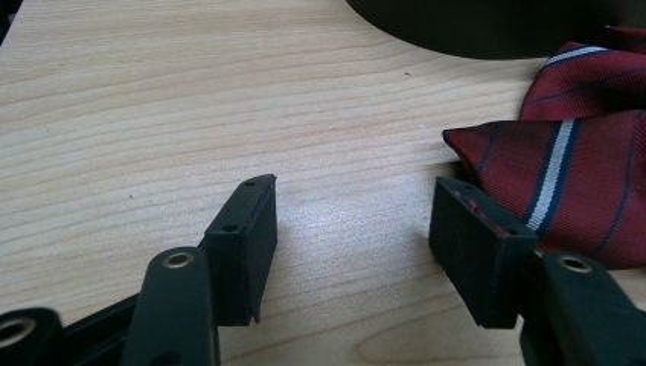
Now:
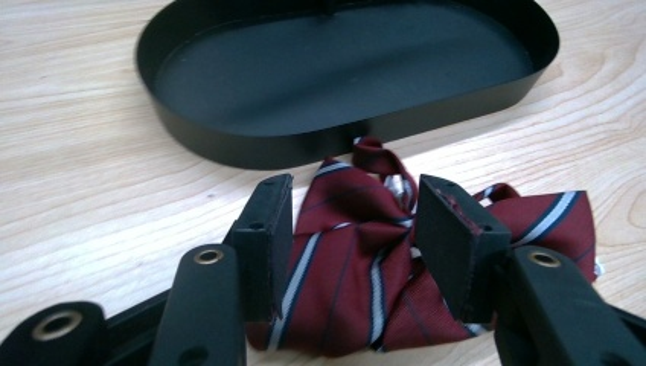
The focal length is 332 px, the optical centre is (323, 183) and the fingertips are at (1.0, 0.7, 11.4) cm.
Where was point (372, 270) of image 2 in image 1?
out of view
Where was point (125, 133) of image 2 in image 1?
[306, 4]
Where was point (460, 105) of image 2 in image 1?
out of view
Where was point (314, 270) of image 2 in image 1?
[578, 160]
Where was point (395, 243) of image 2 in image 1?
out of view
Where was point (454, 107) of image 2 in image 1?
out of view
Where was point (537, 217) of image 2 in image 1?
out of view
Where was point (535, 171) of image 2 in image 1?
out of view
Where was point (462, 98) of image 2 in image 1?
out of view
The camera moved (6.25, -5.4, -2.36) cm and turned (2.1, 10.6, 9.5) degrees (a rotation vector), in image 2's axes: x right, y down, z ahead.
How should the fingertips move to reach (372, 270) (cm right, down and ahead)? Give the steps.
In image 1: out of view, so can't triangulate
Depth ≈ 14.6 cm
Right of the camera = (x - centre x) · depth / focal length = (372 - 323) · 14.6 / 332 = 2.2 cm
Down from the camera = (y - centre y) · depth / focal length = (270 - 183) · 14.6 / 332 = 3.8 cm
Offset = (right, down, depth) - fingertips = (2.2, 3.8, 14.6) - (1.0, 0.7, 11.4) = (1.2, 3.1, 3.2) cm
Is that point where the fingertips would close? no
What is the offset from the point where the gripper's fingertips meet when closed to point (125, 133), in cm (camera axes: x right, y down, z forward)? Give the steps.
In image 1: (306, 4)
Lens distortion: small
Without the rotation = (306, 4) rotated by (-2.1, -10.6, -9.5) degrees = (215, 24)
Disparity in y = 24 - 133 = -109 px
Pixels from centre = 24 - 183 = -159 px
Depth = (focal length · move down - pixels from centre · move ahead) / disparity = (332 · (-5.4) - (-159) · (-2.36)) / (-109) = (-1792.8 - 375.24) / (-109) = -2168.04 / (-109) = 19.9 cm
Right of the camera = (x - centre x) · depth / focal length = (125 - 323) · 19.9 / 332 = -11.9 cm
Down from the camera = (y - centre y) · depth / focal length = (133 - 183) · 19.9 / 332 = -3.0 cm
Offset = (right, down, depth) - fingertips = (-11.9, -3.0, 19.9) - (1.0, 0.7, 11.4) = (-12.9, -3.7, 8.5) cm
Is that point where the fingertips would close? no
